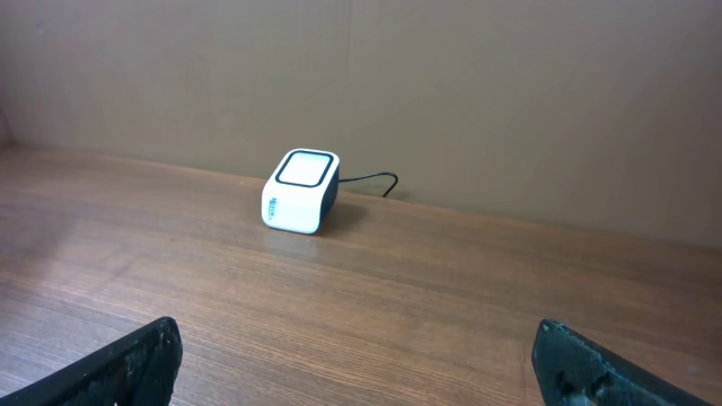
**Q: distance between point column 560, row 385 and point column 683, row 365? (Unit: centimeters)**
about 37.1 centimeters

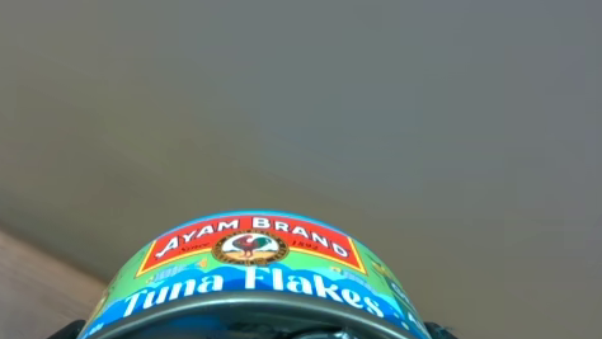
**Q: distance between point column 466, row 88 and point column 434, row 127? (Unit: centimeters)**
about 2.1 centimeters

